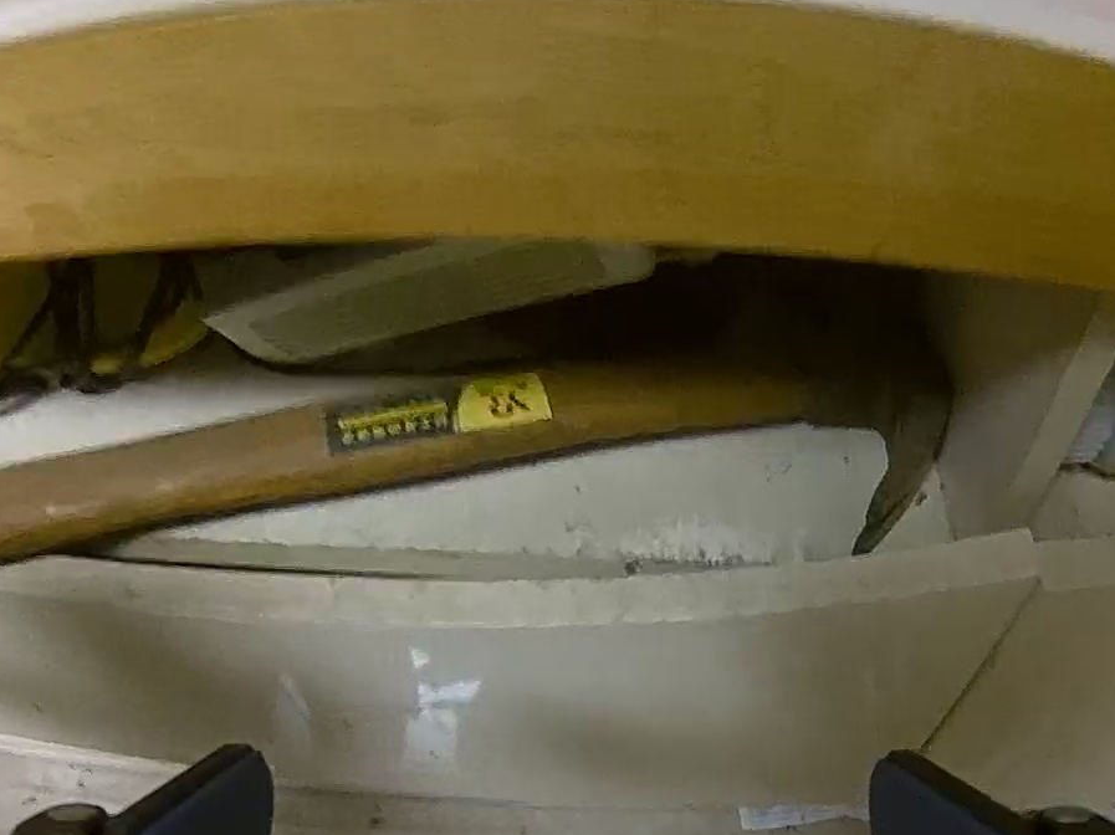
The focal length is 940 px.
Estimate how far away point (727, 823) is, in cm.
33.0
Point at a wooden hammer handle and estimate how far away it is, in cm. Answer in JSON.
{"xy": [321, 451], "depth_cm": 22.0}
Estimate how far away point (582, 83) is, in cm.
11.3
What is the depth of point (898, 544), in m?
0.223
